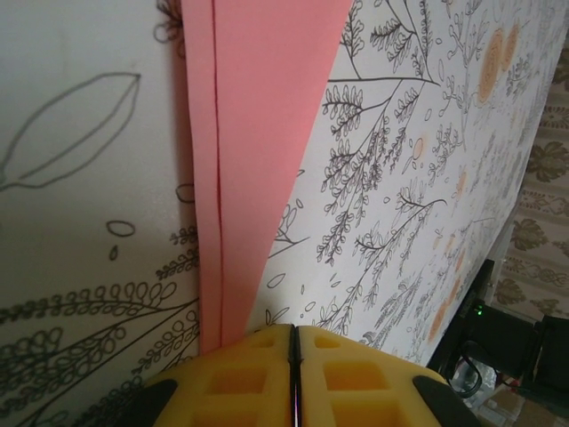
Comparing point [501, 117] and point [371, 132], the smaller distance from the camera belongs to point [371, 132].
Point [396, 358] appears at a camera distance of 7 cm.
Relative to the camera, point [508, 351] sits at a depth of 36 cm.
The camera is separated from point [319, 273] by 10 cm.
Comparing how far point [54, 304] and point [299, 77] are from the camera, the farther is point [299, 77].
